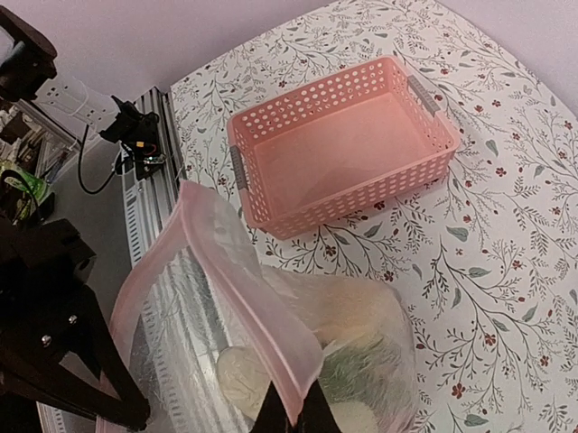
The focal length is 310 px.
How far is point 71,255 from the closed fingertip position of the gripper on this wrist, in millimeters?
121

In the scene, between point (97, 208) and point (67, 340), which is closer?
point (67, 340)

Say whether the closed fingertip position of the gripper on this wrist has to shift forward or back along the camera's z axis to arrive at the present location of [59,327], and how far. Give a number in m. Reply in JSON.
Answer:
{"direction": "forward", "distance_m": 0.024}

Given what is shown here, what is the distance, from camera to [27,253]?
0.106 metres

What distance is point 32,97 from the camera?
31.6 centimetres

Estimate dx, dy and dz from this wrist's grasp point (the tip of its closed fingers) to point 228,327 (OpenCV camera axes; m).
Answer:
(-0.091, 0.112, 0.326)

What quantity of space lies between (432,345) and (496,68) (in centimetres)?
51.3

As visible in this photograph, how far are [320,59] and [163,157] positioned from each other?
0.387 metres

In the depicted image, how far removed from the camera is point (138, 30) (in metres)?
0.603

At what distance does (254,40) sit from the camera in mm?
696

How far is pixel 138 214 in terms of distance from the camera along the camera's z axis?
56.8cm

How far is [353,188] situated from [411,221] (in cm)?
10.9

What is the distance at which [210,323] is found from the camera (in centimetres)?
43.2

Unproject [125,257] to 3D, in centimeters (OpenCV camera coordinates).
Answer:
(-32.1, 8.4, 53.6)

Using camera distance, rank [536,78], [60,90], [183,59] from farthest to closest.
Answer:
1. [183,59]
2. [536,78]
3. [60,90]

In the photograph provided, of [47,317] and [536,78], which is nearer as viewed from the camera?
[47,317]

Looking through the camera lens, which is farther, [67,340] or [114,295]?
[114,295]

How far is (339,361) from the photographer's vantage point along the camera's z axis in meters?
0.237

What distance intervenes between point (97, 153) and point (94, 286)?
0.381 m

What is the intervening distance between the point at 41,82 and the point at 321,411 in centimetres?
50.6

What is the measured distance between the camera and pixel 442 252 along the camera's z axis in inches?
14.71

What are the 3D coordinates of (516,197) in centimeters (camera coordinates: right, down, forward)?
(32.9, -2.5, 36.4)

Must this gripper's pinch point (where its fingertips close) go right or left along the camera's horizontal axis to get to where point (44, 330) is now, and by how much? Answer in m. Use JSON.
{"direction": "left", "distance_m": 0.120}

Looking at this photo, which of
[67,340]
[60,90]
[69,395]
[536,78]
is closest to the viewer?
[69,395]

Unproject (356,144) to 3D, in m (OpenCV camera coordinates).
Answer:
(0.105, -0.111, 0.476)

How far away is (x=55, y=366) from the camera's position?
3.98 inches

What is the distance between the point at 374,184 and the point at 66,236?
32.6cm
